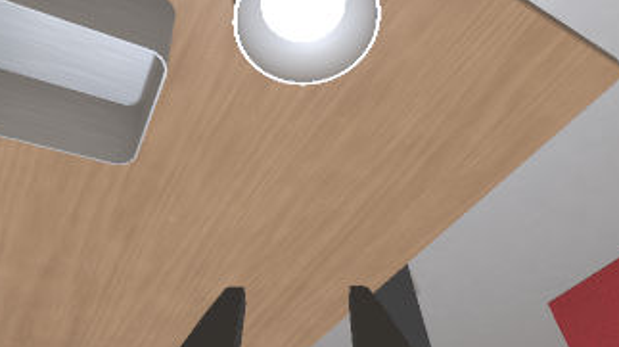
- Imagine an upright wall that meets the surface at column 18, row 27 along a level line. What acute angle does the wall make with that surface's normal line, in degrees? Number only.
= 0
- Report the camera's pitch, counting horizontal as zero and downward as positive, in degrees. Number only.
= 44
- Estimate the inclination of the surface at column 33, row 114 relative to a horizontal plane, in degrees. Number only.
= 90
